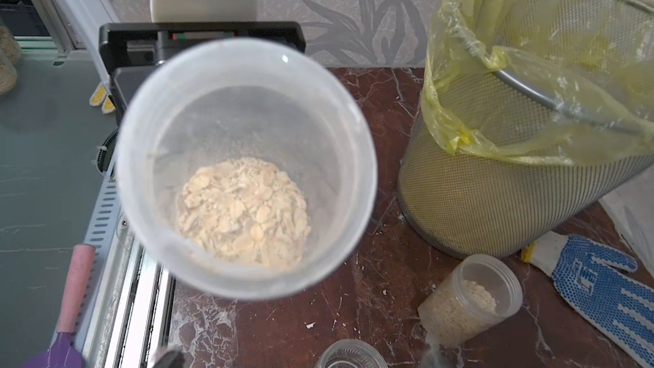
How far am I from the bin seen at (548, 187), measured at the fingertips, in centimetres?
36.4 cm
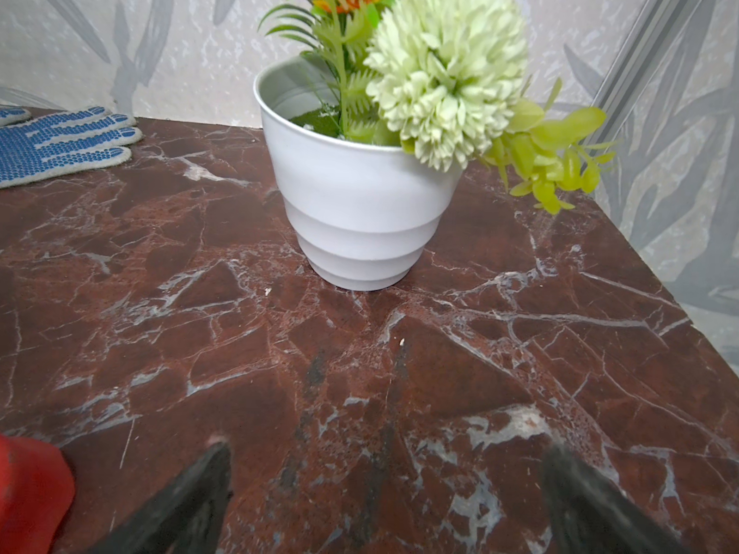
How far am I from the white flower pot seen at (359, 211), measured at the fingertips, in centimetres?
11.1 cm
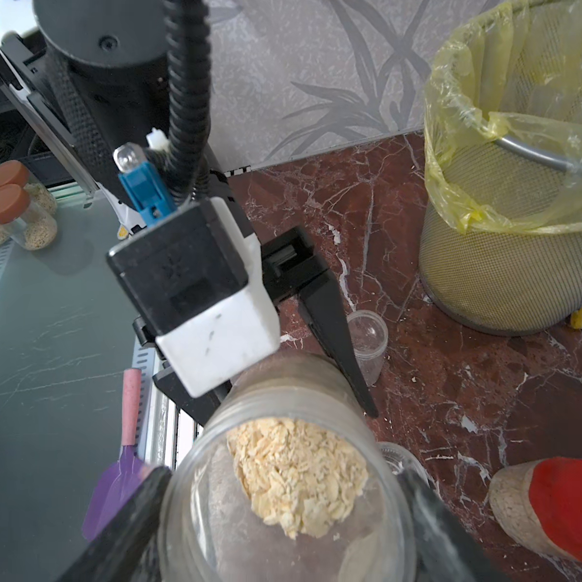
How far am I from the bucket seen at (528, 273), measured at the fingertips, in centimetres?
36.9 cm
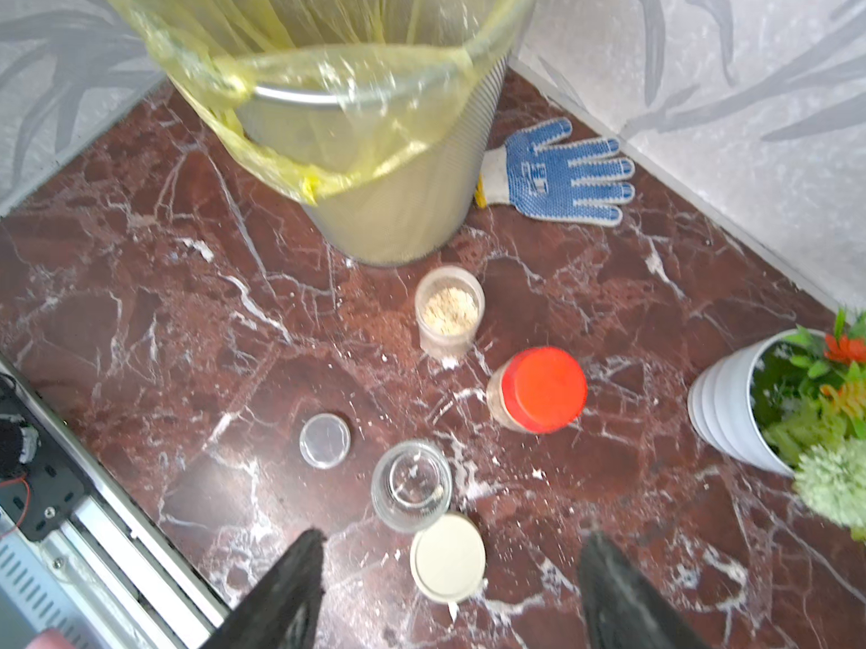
How far am I from the white flower pot seen at (726, 400), measured at the fingertips, in centimetres?
38.5 cm
